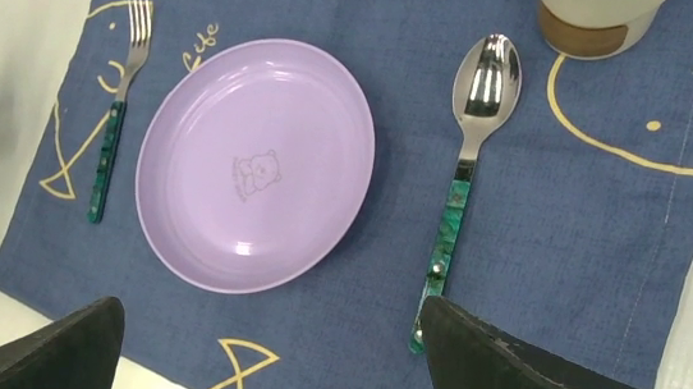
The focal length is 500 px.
**Need to know: does aligning with the spoon at (x=490, y=77) require a leftward move of the jaws?
(A) No (B) Yes**
(A) No

**Which one's nearer to the gripper jaws — the blue cloth at (x=572, y=259) or the fork at (x=140, y=9)?
(A) the fork (B) the blue cloth**
(B) the blue cloth

**Please estimate how far the spoon at (x=490, y=77) lies ahead of the gripper tips along its pointing axis.
(A) 4 inches (B) 17 inches (C) 8 inches (D) 2 inches**
(C) 8 inches

